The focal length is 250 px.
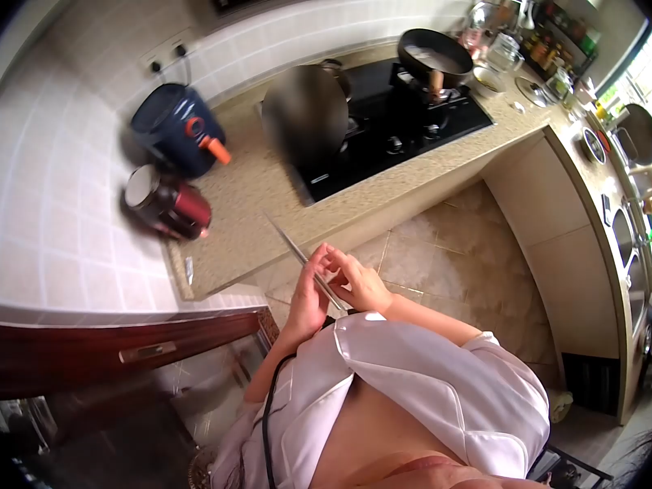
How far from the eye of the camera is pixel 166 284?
55.4 cm

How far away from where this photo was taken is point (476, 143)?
2.272 feet

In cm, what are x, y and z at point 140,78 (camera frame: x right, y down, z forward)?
(-56.0, -49.2, 47.1)

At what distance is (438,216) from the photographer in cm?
155.4

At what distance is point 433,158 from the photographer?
2.257 ft

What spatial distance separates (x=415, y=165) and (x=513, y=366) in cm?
60.9

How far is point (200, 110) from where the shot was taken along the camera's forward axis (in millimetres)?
548

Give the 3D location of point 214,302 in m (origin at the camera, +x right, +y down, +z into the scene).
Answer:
(-0.385, 0.200, 0.792)

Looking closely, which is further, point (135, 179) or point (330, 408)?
point (135, 179)

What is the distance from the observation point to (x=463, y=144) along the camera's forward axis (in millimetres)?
698

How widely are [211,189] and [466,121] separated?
1003 millimetres

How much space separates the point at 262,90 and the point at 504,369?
982 mm

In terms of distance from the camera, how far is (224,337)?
940 mm

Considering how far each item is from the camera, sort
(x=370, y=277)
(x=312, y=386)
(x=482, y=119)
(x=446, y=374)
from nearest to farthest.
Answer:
(x=446, y=374) → (x=312, y=386) → (x=370, y=277) → (x=482, y=119)

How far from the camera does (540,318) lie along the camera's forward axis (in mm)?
1235

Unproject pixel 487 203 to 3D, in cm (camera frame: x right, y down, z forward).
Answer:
(119.8, -29.5, 157.2)

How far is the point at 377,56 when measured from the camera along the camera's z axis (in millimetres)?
784

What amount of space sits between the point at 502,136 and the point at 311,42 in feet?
2.527

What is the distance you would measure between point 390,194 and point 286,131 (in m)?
0.349

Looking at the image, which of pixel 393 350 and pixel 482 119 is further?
pixel 482 119

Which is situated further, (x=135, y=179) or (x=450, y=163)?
(x=450, y=163)

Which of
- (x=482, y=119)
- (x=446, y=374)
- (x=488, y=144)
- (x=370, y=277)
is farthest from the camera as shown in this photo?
(x=482, y=119)

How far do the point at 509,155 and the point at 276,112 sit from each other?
1.360 meters
